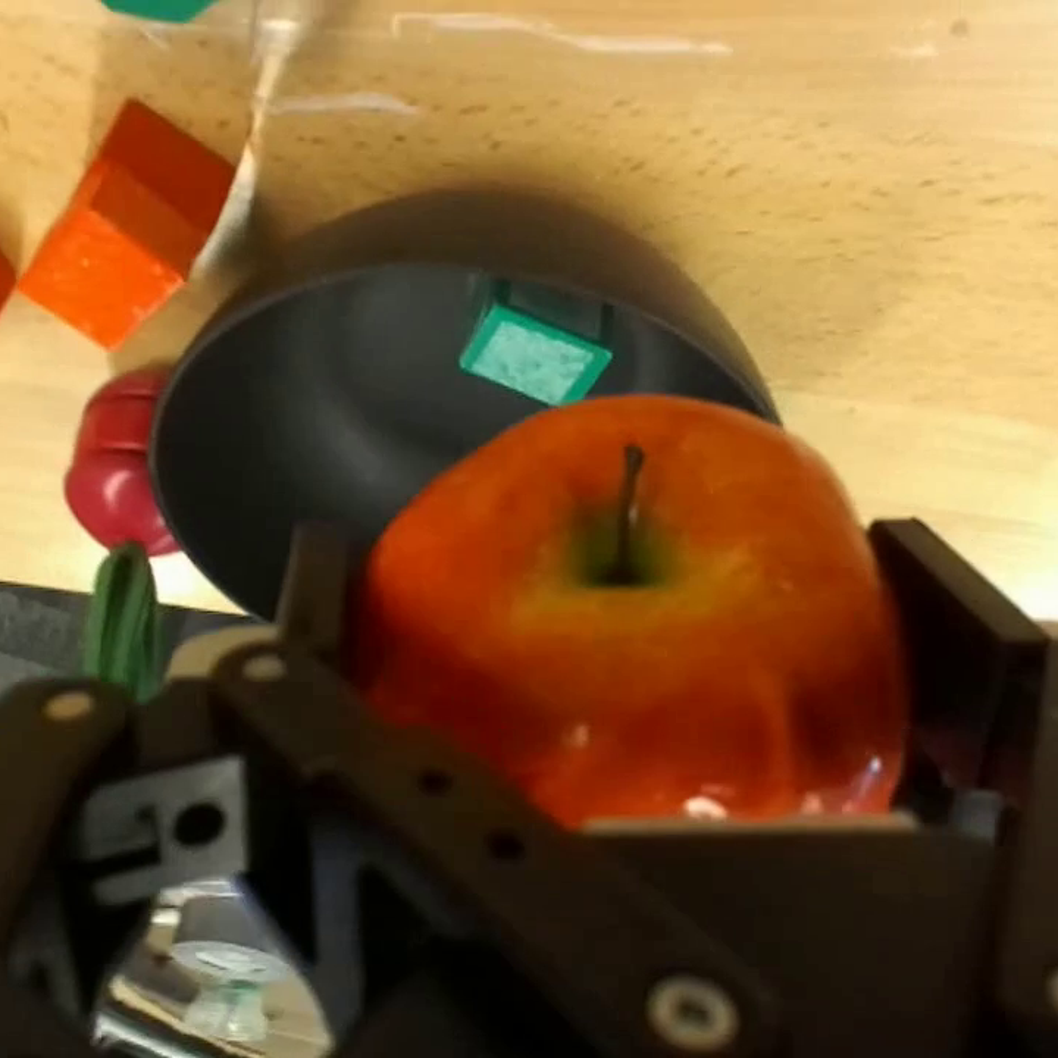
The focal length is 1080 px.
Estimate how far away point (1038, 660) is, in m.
0.121
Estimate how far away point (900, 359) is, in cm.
31.1
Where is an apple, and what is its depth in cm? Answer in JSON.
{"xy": [645, 648], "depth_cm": 12.4}
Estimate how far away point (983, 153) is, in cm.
25.9
